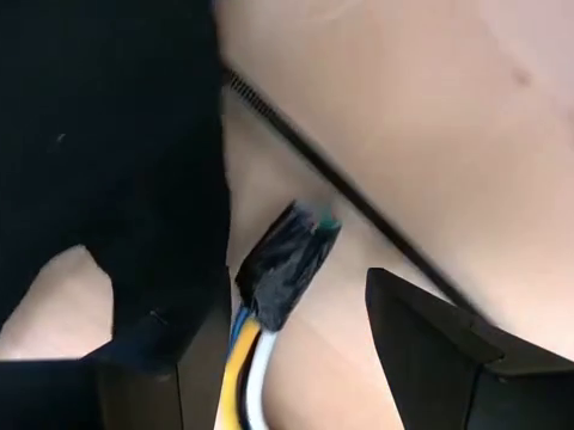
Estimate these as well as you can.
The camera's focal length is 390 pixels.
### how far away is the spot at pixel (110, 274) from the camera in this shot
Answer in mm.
115mm

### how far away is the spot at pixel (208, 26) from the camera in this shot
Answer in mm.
90mm

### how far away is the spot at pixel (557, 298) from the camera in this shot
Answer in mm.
106mm

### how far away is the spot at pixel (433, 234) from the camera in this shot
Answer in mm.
103mm

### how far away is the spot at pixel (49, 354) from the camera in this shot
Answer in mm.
134mm

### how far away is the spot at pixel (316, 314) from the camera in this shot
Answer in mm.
115mm

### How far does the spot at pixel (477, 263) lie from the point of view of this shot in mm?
105mm

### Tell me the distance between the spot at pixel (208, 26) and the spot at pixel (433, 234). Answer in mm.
77mm

